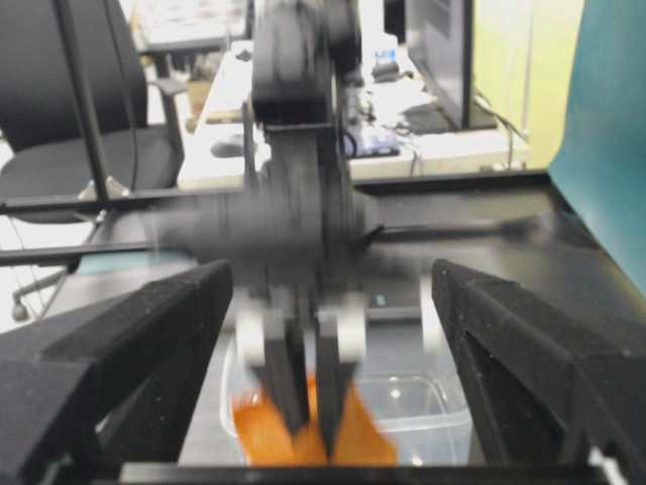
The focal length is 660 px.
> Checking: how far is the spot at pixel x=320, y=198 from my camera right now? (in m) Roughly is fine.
0.31
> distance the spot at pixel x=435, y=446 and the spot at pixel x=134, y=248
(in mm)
460
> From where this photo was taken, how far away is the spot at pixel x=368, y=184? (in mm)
905
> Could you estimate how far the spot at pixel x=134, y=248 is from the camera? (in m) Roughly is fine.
0.80
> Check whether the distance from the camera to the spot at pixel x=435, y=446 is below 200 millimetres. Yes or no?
no
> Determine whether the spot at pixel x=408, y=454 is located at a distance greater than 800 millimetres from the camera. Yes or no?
no
